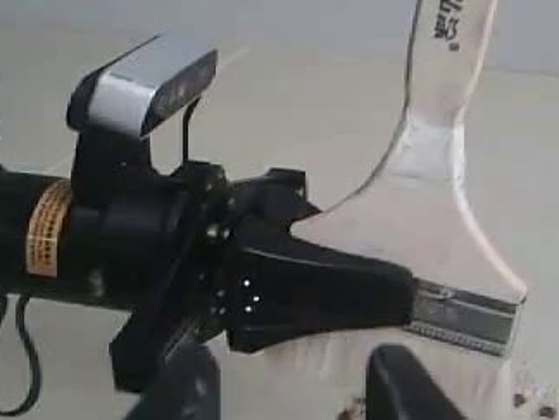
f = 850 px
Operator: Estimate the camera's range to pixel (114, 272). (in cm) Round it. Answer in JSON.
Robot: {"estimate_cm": 34}
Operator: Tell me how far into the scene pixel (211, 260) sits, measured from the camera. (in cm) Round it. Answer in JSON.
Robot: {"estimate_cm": 32}
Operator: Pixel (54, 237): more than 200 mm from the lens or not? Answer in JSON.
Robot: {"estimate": true}
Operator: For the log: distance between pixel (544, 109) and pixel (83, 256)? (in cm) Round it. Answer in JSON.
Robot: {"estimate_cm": 51}
